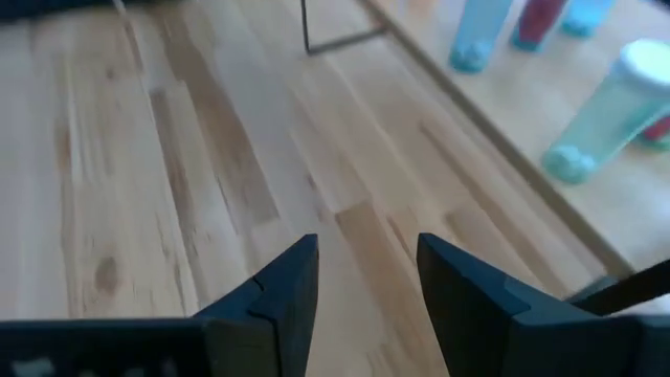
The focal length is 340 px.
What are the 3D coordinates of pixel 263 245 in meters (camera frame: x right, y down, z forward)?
(-0.070, 0.051, 0.303)

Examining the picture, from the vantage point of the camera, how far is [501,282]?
0.071m

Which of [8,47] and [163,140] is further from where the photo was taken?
[8,47]

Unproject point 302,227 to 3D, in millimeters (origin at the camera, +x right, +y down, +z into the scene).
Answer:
(-37, 36, 314)

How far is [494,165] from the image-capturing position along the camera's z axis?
0.358 m

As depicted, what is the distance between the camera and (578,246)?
0.310 meters

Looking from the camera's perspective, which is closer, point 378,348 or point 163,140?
point 378,348

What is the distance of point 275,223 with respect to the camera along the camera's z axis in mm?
315

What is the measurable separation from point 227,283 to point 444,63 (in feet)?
0.778

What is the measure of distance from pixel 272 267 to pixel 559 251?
0.315 metres

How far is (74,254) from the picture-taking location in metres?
0.294

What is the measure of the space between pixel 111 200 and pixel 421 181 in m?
0.304

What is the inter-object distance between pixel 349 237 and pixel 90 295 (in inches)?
8.66

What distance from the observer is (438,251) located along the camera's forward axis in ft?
0.294

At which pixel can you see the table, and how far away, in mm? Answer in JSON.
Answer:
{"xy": [365, 283], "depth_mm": 287}

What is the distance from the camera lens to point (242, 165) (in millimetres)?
350

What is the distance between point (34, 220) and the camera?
0.311 m

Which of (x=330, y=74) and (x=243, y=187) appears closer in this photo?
(x=243, y=187)
